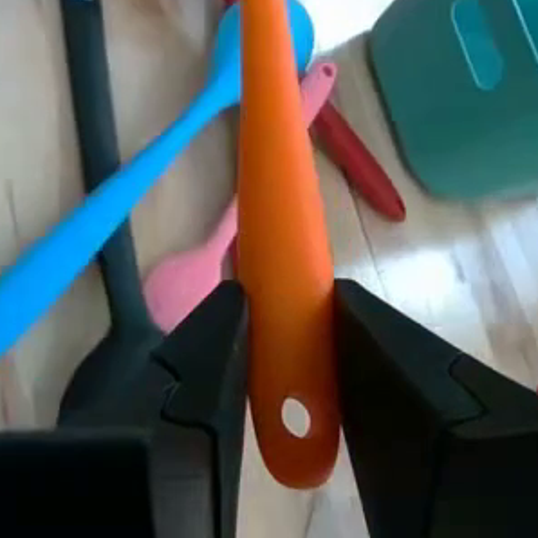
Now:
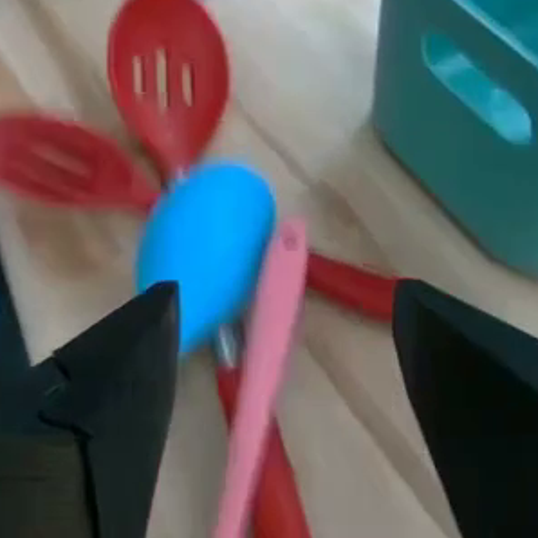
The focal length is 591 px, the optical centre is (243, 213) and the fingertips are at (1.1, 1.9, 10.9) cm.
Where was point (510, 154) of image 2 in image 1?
[469, 95]
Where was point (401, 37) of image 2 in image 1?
out of view
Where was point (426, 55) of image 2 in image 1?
[454, 9]
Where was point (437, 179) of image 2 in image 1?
[399, 97]
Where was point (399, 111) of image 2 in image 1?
[402, 39]
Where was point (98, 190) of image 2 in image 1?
out of view
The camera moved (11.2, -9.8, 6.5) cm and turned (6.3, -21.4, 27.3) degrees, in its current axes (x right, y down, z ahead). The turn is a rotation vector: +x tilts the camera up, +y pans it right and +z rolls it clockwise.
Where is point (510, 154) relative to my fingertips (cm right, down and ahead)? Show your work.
Same point in image 1: (469, 95)
Lens distortion: small
Corrected for the turn = (469, 95) rotated by (-6.3, 21.4, -27.3) degrees = (669, -25)
Shift in y = -25 - 154 = -179 px
Pixels from centre = -25 - 213 = -238 px
Depth = (focal length · move down - pixels from centre · move ahead) / shift = (591 · (-9.8) - (-238) · 6.5) / (-179) = (-5791.8 - (-1547)) / (-179) = -4244.8 / (-179) = 23.7 cm
Right of the camera = (x - centre x) · depth / focal length = (510 - 243) · 23.7 / 591 = 10.7 cm
Down from the camera = (y - centre y) · depth / focal length = (154 - 213) · 23.7 / 591 = -2.4 cm
From the fingertips = (right, down, depth) - fingertips = (10.7, -2.4, 23.7) - (1.1, 1.9, 10.9) = (9.6, -4.3, 12.8) cm
Would the fingertips close on that exact spot? no
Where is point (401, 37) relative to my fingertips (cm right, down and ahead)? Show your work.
Same point in image 1: out of view, so can't triangulate
Depth ≈ 26.4 cm
Right of the camera = (x - centre x) · depth / focal length = (401 - 243) · 26.4 / 591 = 7.1 cm
Down from the camera = (y - centre y) · depth / focal length = (37 - 213) · 26.4 / 591 = -7.9 cm
From the fingertips = (right, down, depth) - fingertips = (7.1, -7.9, 26.4) - (1.1, 1.9, 10.9) = (6.0, -9.8, 15.5) cm
Would the fingertips close on that exact spot? no
